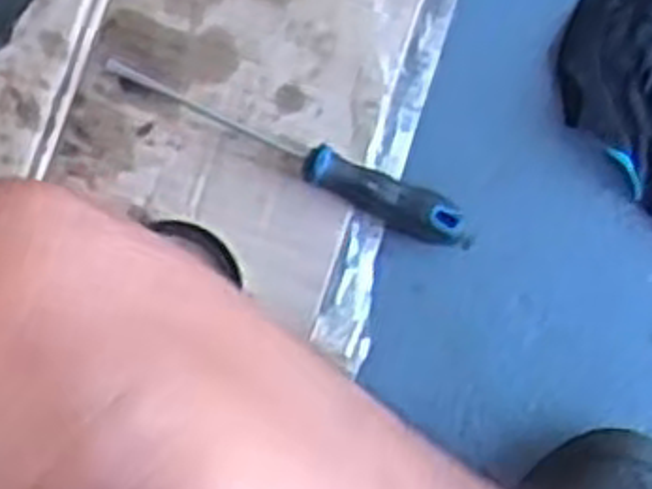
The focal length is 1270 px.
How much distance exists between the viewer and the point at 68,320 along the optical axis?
0.441ft

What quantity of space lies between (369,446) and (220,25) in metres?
0.62

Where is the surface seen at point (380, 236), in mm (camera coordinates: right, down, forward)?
(32, -5, 738)

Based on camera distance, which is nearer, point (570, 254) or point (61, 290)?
point (61, 290)

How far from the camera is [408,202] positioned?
2.372ft

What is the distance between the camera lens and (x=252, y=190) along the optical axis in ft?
2.42

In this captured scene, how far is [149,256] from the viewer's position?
0.15m

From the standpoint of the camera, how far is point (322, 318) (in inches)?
28.76

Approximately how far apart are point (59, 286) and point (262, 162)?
1.985 ft

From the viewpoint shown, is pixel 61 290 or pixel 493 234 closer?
pixel 61 290

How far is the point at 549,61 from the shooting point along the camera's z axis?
2.531ft

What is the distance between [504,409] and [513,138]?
16.3 cm

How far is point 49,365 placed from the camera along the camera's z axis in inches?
5.14

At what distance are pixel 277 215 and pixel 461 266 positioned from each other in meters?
0.11

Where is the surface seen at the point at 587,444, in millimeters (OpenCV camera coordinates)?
(150, 115, 723)

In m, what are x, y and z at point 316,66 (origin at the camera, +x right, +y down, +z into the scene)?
(-0.005, -0.103, 0.750)

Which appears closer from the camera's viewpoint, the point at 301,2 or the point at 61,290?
the point at 61,290

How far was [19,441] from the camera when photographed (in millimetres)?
128

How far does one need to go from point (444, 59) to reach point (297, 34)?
0.292ft

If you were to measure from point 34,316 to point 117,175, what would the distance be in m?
0.60

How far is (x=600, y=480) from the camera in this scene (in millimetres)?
708
